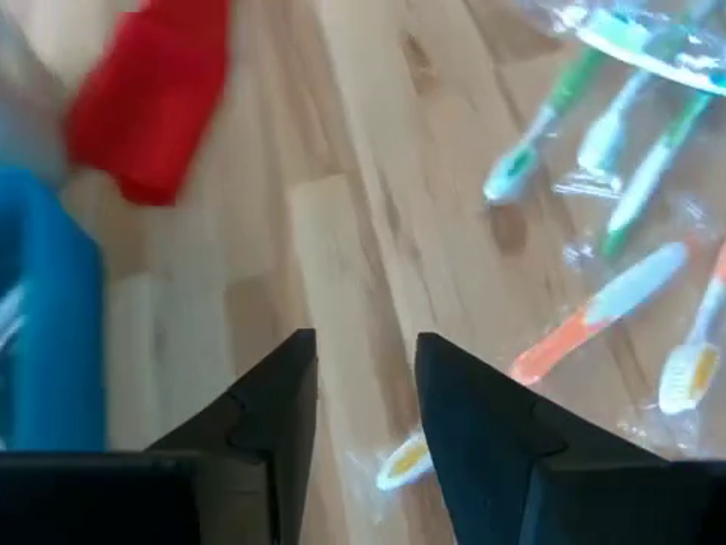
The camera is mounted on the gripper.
Of the yellow-headed toothbrush at column 404, row 457 and the surface at column 46, row 114, the one farther from the camera is the surface at column 46, row 114.
Seen from the camera, the surface at column 521, row 56 lies at a depth of 29.7 cm.
The distance between the lens and the surface at column 462, row 491 is 8.2 cm.
